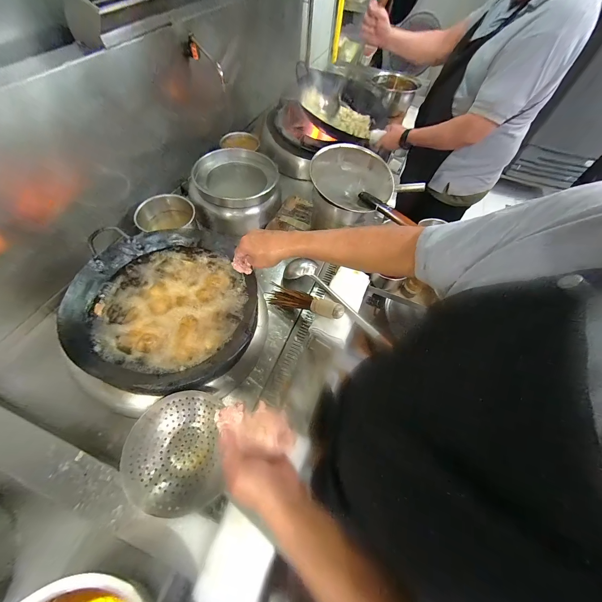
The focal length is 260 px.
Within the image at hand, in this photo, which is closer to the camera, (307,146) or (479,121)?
(479,121)

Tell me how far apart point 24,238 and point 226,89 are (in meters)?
1.08

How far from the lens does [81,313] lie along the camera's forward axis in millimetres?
621

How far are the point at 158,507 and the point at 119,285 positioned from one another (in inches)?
20.62

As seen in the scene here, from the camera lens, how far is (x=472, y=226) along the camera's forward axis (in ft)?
1.14

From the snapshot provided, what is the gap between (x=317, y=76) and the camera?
48.14 inches

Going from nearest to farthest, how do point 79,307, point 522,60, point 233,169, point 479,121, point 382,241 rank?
point 382,241 < point 79,307 < point 522,60 < point 479,121 < point 233,169

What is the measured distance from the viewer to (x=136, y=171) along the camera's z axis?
113.1 cm

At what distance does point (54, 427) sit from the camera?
640 mm

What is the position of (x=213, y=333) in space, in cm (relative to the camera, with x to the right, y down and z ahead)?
(-21.0, 7.9, 62.9)

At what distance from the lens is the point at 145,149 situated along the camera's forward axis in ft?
3.74

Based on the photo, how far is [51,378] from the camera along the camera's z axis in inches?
32.77

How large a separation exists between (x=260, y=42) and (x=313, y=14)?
860 millimetres

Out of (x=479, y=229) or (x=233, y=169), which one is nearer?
(x=479, y=229)

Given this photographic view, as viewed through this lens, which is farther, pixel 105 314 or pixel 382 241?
pixel 105 314

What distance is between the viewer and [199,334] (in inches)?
24.48

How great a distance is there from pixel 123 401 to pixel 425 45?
62.39 inches

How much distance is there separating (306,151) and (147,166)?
28.56 inches

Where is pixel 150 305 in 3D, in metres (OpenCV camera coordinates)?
(-0.381, 0.012, 0.659)

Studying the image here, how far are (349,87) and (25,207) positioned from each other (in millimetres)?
1480

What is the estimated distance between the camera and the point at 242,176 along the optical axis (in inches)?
43.95

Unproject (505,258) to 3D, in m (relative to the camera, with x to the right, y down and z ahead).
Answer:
(0.203, -0.042, 0.259)

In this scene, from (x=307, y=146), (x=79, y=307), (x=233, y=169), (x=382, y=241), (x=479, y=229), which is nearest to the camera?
(x=479, y=229)
